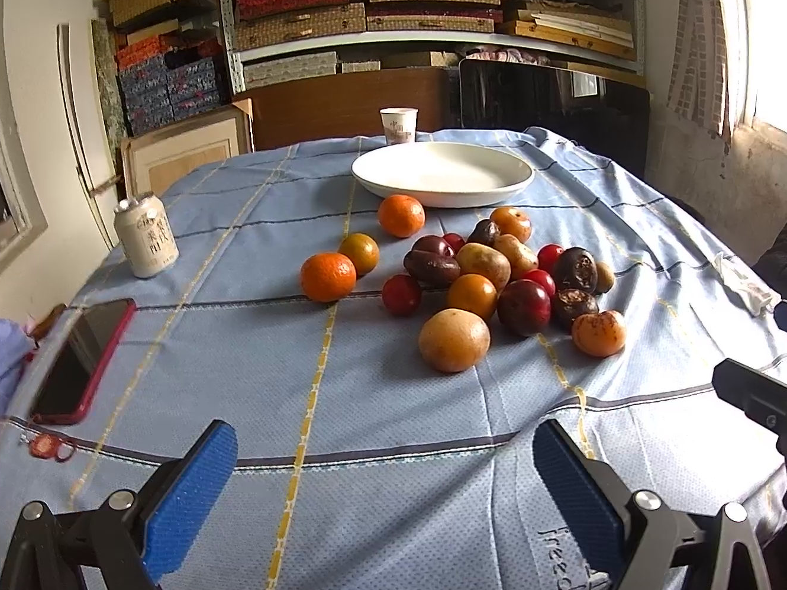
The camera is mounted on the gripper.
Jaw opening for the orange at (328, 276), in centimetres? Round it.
Roughly 4 cm.
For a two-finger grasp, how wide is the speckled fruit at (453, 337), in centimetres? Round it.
That'd be about 5 cm.
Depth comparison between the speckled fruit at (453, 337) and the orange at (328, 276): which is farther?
the orange
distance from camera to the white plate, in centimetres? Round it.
Approximately 52 cm.
